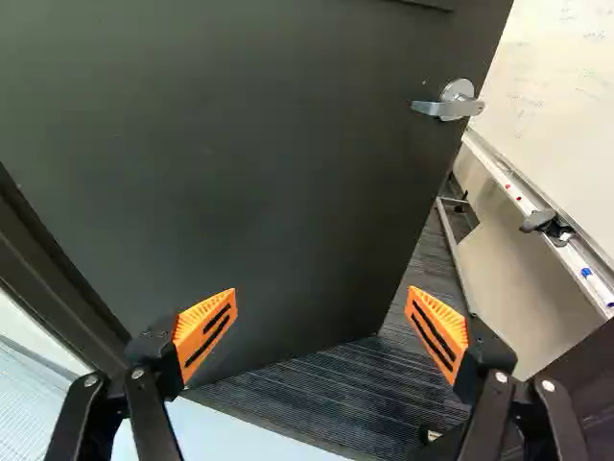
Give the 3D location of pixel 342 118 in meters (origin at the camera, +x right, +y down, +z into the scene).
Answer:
(0.055, -0.239, 0.450)

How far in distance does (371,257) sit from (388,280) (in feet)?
0.55

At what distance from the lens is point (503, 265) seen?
3.750 ft

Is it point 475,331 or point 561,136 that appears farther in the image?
point 561,136

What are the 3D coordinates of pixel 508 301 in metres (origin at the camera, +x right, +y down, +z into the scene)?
(0.899, 0.285, 1.045)

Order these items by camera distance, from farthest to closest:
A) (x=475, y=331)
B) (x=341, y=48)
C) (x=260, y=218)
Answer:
(x=260, y=218)
(x=341, y=48)
(x=475, y=331)

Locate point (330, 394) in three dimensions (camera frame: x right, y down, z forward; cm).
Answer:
(6.2, 61.6, 90.7)

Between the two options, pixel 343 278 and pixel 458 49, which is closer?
pixel 458 49

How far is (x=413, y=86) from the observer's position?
45.3 cm

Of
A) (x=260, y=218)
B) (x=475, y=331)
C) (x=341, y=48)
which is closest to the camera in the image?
(x=475, y=331)

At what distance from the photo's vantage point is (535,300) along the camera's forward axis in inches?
35.71

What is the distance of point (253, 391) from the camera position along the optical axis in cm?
89.6

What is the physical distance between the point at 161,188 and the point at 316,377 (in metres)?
0.90

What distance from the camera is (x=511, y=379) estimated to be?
0.10m

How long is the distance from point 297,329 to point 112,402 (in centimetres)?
80.9

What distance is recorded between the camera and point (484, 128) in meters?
1.28

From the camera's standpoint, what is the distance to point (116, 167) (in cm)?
38.8

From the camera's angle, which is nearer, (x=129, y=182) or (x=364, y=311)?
(x=129, y=182)

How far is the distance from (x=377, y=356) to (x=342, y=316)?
0.31m

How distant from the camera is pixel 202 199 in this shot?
18.26 inches

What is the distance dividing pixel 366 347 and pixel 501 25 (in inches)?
43.98

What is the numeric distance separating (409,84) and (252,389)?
1.09 metres

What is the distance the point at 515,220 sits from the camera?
1.14m
